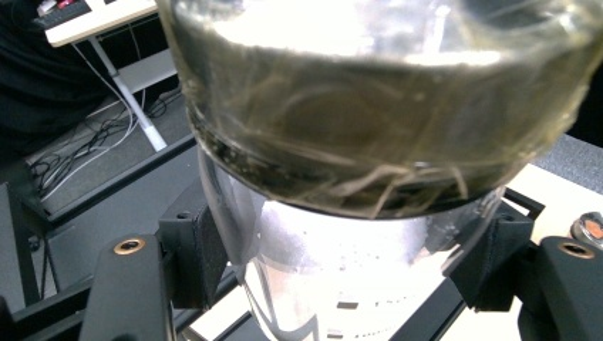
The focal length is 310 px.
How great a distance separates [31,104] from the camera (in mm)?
1708

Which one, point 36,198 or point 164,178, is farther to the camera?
point 36,198

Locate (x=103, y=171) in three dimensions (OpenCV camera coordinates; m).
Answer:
(-1.113, 0.002, 1.718)

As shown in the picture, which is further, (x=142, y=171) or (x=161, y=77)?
(x=161, y=77)

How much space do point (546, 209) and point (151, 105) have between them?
2157 mm

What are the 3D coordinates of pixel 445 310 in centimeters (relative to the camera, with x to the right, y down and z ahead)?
(20.3, 19.7, 43.3)

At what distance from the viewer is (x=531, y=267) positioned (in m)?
0.070

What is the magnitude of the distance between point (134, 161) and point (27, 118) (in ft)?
2.032

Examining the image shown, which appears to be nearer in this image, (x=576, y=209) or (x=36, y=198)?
(x=576, y=209)

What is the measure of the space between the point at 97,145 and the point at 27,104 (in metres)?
0.386

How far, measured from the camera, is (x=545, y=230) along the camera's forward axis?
0.501 meters

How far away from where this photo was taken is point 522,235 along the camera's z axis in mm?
73

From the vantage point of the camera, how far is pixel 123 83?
1719 millimetres

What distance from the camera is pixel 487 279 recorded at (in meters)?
0.076

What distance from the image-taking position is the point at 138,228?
187mm

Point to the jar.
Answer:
(356, 142)

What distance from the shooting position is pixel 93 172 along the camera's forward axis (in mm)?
1724

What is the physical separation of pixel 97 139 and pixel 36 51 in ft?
1.804
